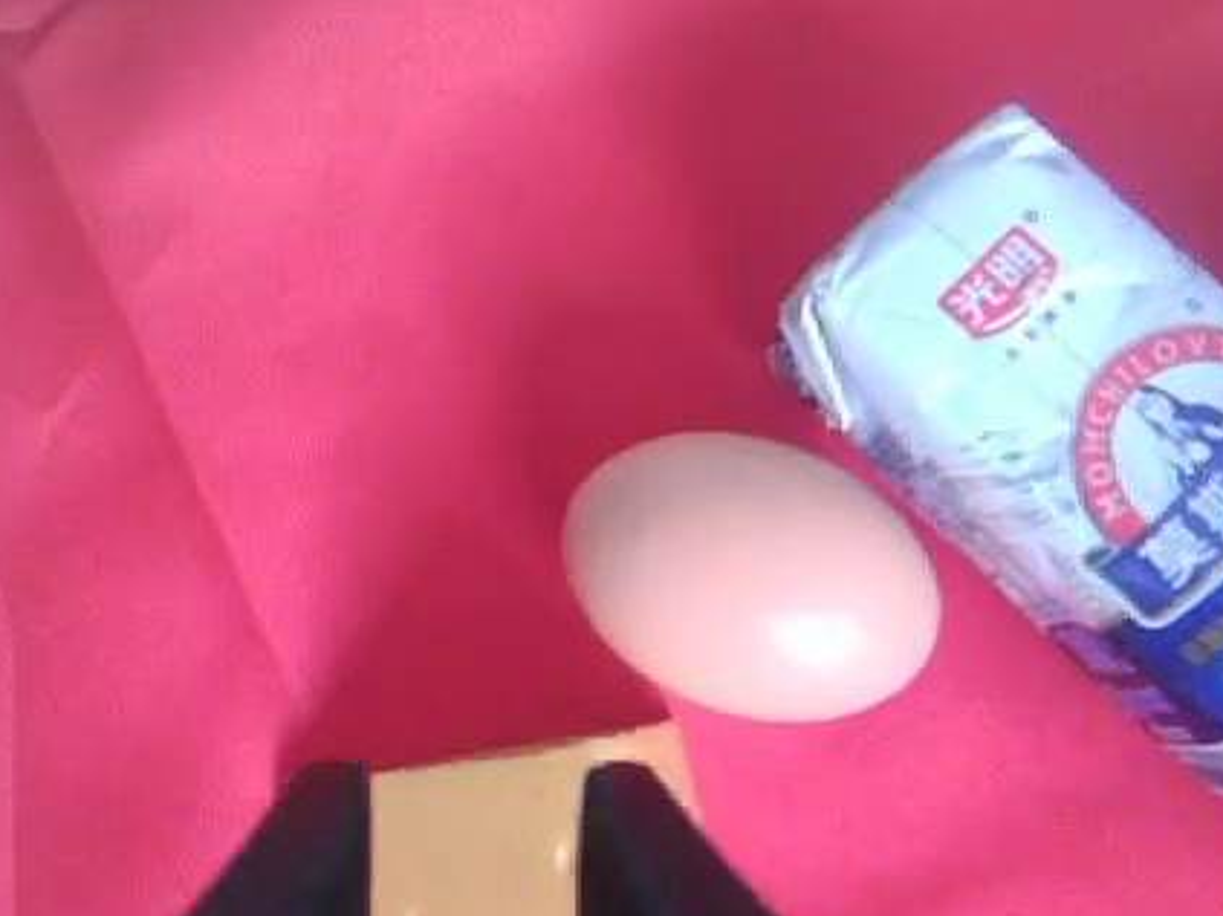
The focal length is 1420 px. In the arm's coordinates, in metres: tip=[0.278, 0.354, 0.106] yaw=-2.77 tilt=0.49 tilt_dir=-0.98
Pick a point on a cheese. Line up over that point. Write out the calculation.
Cheese: pixel (481, 885)
Going straight down, the gripper lands at: (531, 778)
Offset right in the image ≈ -0.008 m
Offset up in the image ≈ -0.016 m
Image right, in the arm's axes = (cos(yaw), sin(yaw)) = (cos(-2.77), sin(-2.77)) = (-0.932, -0.363)
Image up, in the arm's axes = (-sin(yaw), cos(yaw)) = (0.363, -0.932)
Move = offset right × image right + offset up × image up = -0.008 × (-0.932, -0.363) + (-0.016) × (0.363, -0.932) = (0.002, 0.018) m
Goal = tip + move = (0.278, 0.354) + (0.002, 0.018) = (0.280, 0.372) m
Distance to move = √(0.002² + 0.018²) = 0.018 m
Lined up before the move (within 0.02 m)? 0.018 < 0.02, so yes
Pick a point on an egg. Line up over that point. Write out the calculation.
Egg: pixel (750, 573)
Going straight down, the gripper lands at: (531, 778)
Offset right in the image ≈ 0.031 m
Offset up in the image ≈ 0.031 m
Image right, in the arm's axes = (cos(yaw), sin(yaw)) = (cos(-2.77), sin(-2.77)) = (-0.932, -0.363)
Image up, in the arm's axes = (-sin(yaw), cos(yaw)) = (0.363, -0.932)
Move = offset right × image right + offset up × image up = 0.031 × (-0.932, -0.363) + 0.031 × (0.363, -0.932) = (-0.018, -0.040) m
Goal = tip + move = (0.278, 0.354) + (-0.018, -0.040) = (0.260, 0.314) m
Distance to move = √((-0.018)² + (-0.040)²) = 0.044 m
Lined up before the move (within 0.02 m)? 0.044 ≥ 0.02, so no
